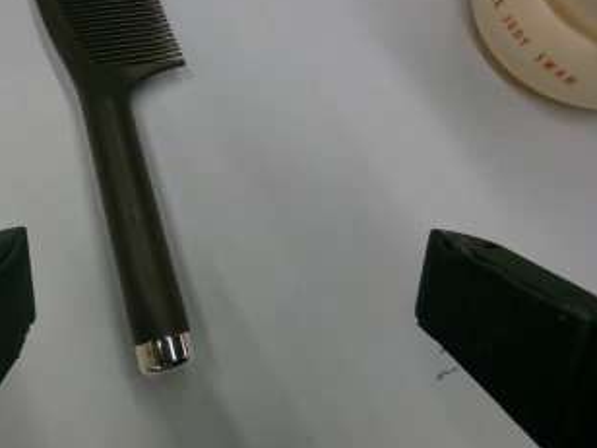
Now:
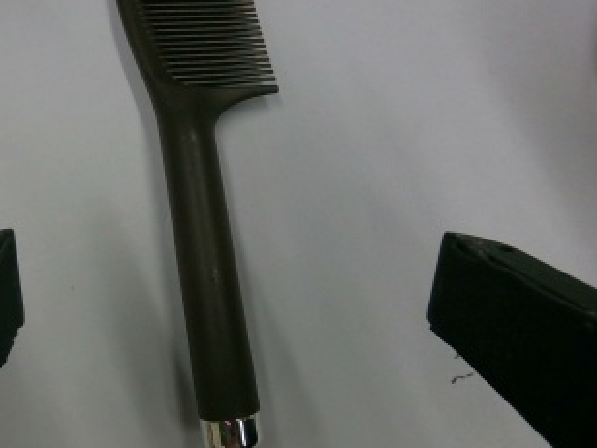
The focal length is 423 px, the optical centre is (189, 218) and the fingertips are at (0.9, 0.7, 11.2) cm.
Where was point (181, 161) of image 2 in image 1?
[100, 126]
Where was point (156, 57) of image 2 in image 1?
[72, 43]
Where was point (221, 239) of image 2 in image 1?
[140, 186]
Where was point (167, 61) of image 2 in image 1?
[83, 45]
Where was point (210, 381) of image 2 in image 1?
[141, 312]
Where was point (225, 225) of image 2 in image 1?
[143, 176]
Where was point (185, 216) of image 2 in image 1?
[106, 171]
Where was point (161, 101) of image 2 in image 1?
[82, 81]
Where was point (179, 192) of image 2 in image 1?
[100, 153]
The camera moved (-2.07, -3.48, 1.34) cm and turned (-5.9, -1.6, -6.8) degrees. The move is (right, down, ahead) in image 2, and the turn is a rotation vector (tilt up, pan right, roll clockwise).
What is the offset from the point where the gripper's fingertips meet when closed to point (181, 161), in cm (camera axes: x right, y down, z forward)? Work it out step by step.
In image 1: (100, 126)
Lens distortion: small
With the camera's turn undone = (100, 126) rotated by (5.9, 1.6, 6.8) degrees = (124, 70)
Disparity in y = 70 - 161 = -91 px
Pixels from centre = 70 - 218 = -148 px
Depth = (focal length * move down - pixels from centre * move ahead) / disparity = (423 * (-3.48) - (-148) * 1.34) / (-91) = (-1472.04 - (-198.32)) / (-91) = -1273.72 / (-91) = 14.0 cm
Right of the camera = (x - centre x) * depth / focal length = (181 - 189) * 14.0 / 423 = -0.3 cm
Down from the camera = (y - centre y) * depth / focal length = (161 - 218) * 14.0 / 423 = -1.9 cm
From the fingertips = (right, down, depth) - fingertips = (-0.3, -1.9, 14.0) - (0.9, 0.7, 11.2) = (-1.2, -2.6, 2.8) cm
Is that point where the fingertips would close? no
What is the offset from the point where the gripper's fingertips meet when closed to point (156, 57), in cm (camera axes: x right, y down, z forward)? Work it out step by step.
In image 1: (72, 43)
Lens distortion: small
With the camera's turn undone = (72, 43) rotated by (5.9, 1.6, 6.8) degrees = (104, -22)
Disparity in y = -22 - 57 = -79 px
Pixels from centre = -22 - 218 = -240 px
Depth = (focal length * move down - pixels from centre * move ahead) / disparity = (423 * (-3.48) - (-240) * 1.34) / (-79) = (-1472.04 - (-321.6)) / (-79) = -1150.44 / (-79) = 14.6 cm
Right of the camera = (x - centre x) * depth / focal length = (156 - 189) * 14.6 / 423 = -1.1 cm
Down from the camera = (y - centre y) * depth / focal length = (57 - 218) * 14.6 / 423 = -5.6 cm
From the fingertips = (right, down, depth) - fingertips = (-1.1, -5.6, 14.6) - (0.9, 0.7, 11.2) = (-2.0, -6.3, 3.4) cm
Is that point where the fingertips would close? no
